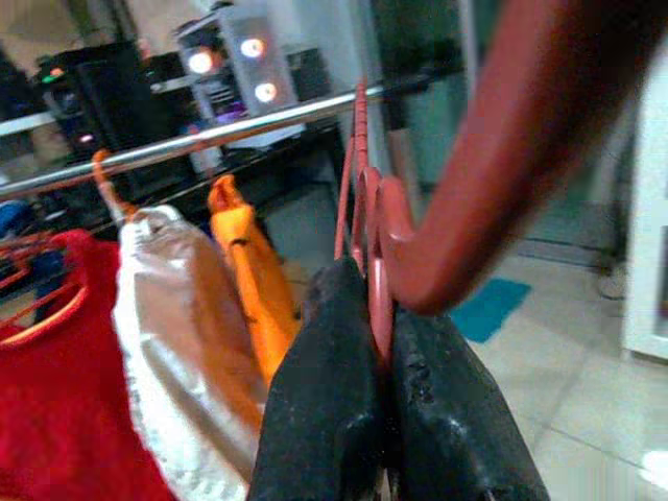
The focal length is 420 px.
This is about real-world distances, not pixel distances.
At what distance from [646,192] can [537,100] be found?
1.06 metres

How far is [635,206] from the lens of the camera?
2.965 ft

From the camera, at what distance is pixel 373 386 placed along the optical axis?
0.06 m

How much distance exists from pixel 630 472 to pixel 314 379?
111.8cm

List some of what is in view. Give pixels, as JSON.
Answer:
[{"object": "hanger", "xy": [492, 156]}]

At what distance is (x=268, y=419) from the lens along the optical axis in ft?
0.20

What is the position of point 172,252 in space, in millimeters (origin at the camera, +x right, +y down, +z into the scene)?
(-187, 5, 504)

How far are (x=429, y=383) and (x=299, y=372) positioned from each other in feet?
0.06

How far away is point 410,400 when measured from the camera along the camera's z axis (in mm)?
60

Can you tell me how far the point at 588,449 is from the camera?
932mm

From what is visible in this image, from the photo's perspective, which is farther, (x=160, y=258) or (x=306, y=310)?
(x=160, y=258)

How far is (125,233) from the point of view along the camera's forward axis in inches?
18.47

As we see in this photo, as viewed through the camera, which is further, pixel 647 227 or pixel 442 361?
pixel 647 227

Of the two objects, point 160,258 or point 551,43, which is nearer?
point 551,43

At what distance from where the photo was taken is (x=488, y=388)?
0.06m

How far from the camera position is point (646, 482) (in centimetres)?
84.9

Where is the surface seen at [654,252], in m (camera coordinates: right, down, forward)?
(0.712, 0.009, 0.915)
